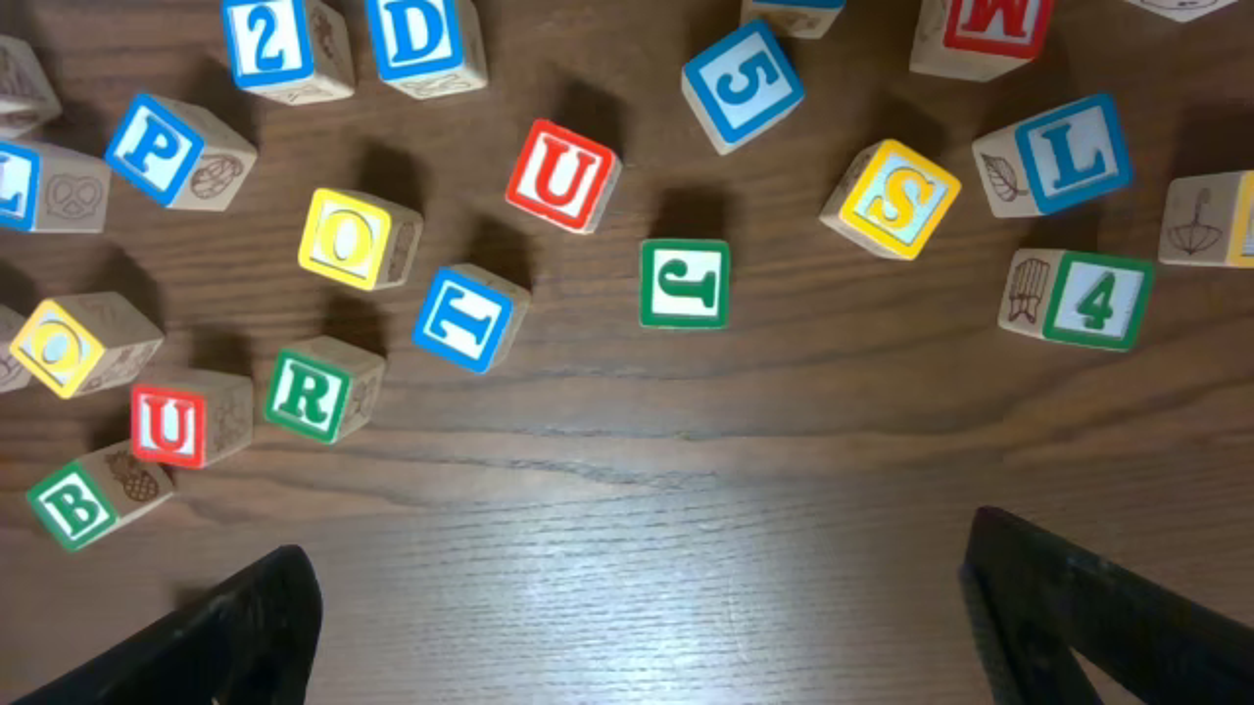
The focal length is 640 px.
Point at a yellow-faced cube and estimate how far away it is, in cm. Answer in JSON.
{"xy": [894, 194], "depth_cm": 20.7}
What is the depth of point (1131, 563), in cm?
25.1
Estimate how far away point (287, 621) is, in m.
0.087
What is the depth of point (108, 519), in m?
0.253
